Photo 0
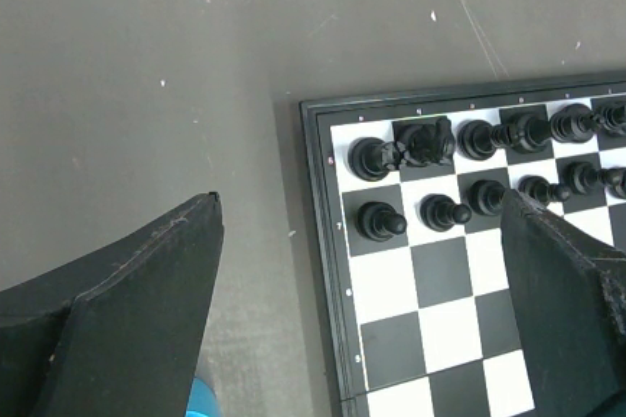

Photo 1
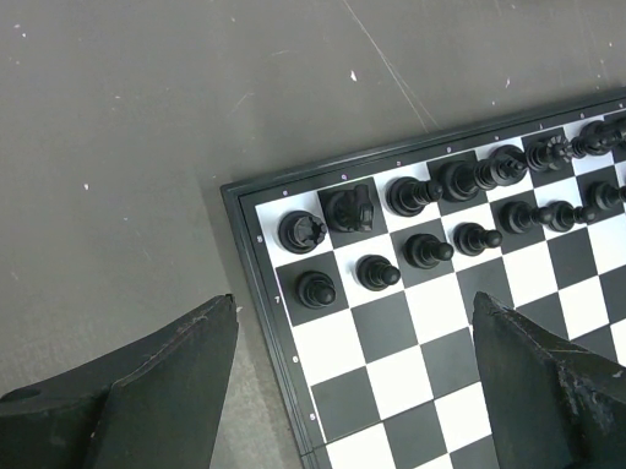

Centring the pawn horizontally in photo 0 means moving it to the left.
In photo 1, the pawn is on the right.
